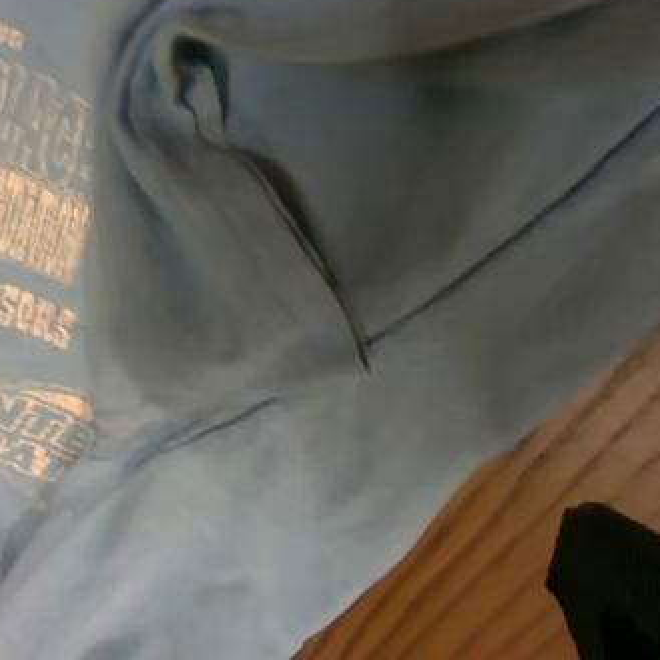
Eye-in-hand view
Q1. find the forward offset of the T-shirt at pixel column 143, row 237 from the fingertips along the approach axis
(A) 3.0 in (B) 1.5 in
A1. (A)

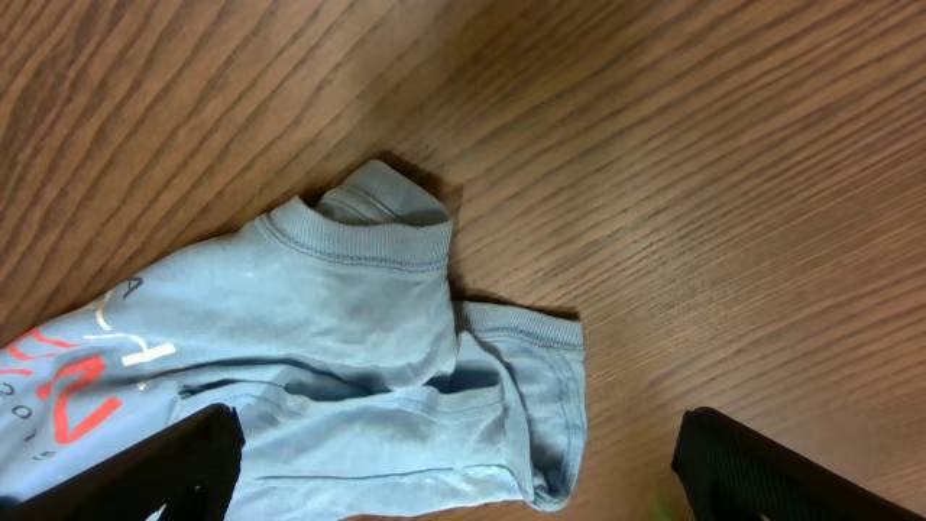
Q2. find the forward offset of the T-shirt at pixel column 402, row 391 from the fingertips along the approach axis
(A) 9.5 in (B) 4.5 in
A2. (B)

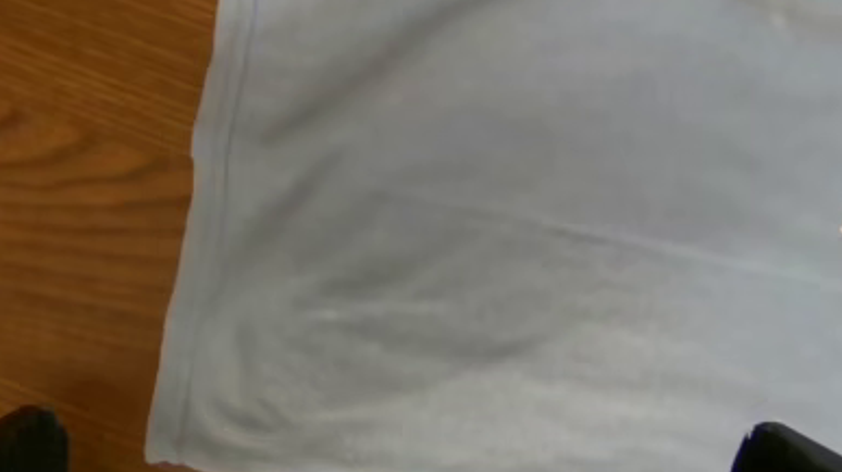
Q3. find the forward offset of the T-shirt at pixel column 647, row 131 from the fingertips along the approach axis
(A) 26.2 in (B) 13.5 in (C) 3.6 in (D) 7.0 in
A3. (D)

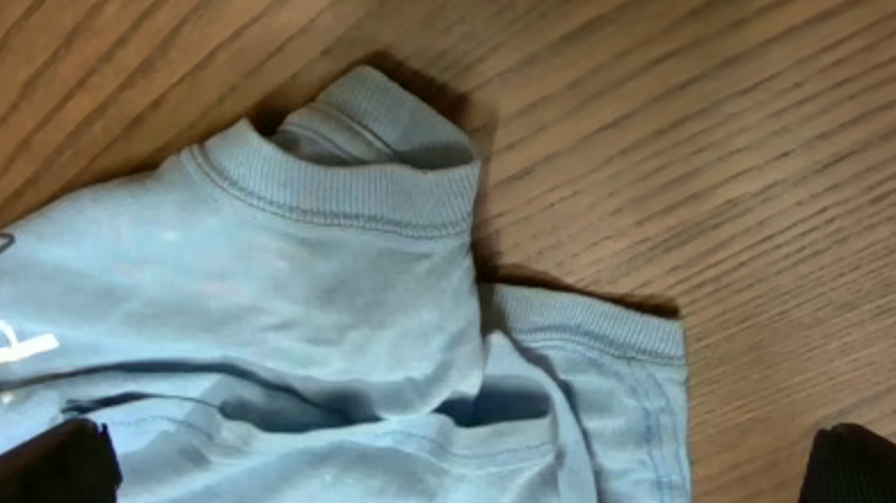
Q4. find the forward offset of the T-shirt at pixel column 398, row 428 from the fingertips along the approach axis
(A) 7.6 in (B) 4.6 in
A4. (B)

